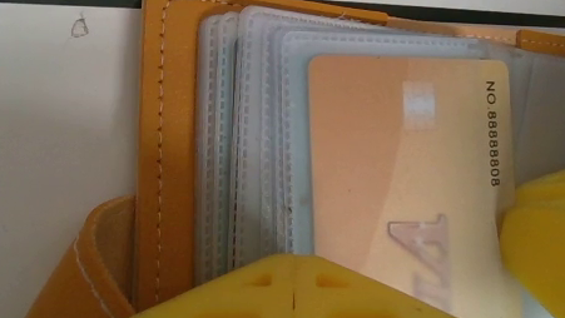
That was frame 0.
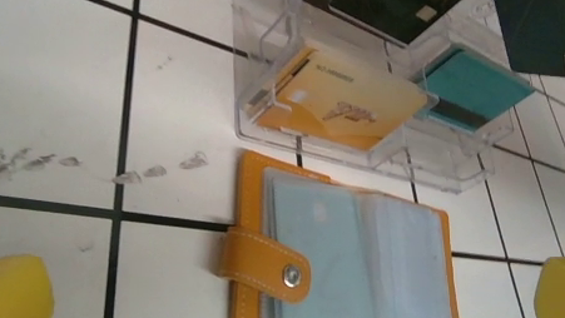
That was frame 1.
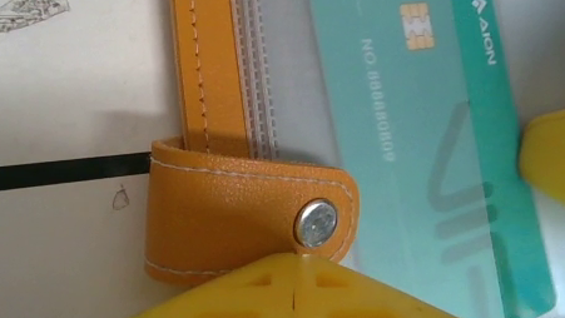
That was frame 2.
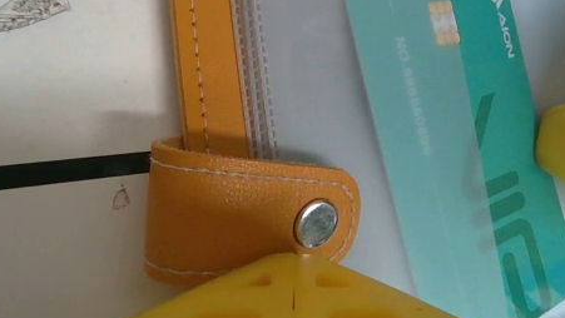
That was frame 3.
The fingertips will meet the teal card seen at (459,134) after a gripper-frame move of 39 mm right, 13 mm up and 32 mm forward.
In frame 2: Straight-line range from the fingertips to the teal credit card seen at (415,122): 44 mm.
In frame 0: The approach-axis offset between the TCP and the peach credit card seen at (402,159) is 19 mm.
